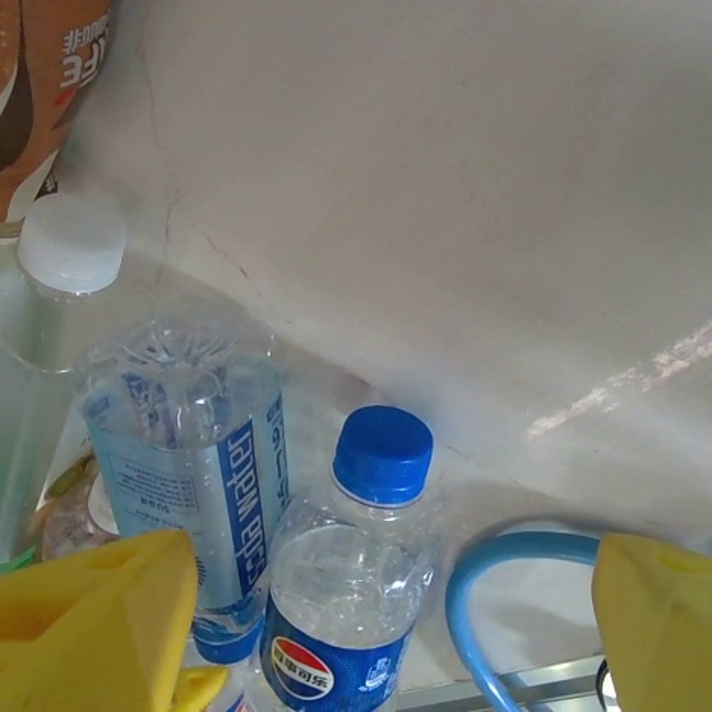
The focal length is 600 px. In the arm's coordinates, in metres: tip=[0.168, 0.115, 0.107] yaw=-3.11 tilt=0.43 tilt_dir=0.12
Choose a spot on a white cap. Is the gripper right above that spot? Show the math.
White cap: pixel (73, 245)
Going straight down, the gripper lands at: (536, 317)
Gap right in the image ≈ -0.139 m
Gap up in the image ≈ 0.012 m
Image right, in the arm's axes = (cos(yaw), sin(yaw)) = (cos(-3.11), sin(-3.11)) = (-1.000, -0.032)
Image up, in the arm's axes = (-sin(yaw), cos(yaw)) = (0.032, -1.000)
Move = gap right * image right + gap up * image up = -0.139 * (-1.000, -0.032) + 0.012 * (0.032, -1.000) = (0.139, -0.008) m
Target = tip + move = (0.168, 0.115) + (0.139, -0.008) = (0.307, 0.107) m
Length of the move = sqrt(0.139^2 + (-0.008)^2) = 0.139 m
Lined up (within 0.02 m)? 0.139 >= 0.02, so no
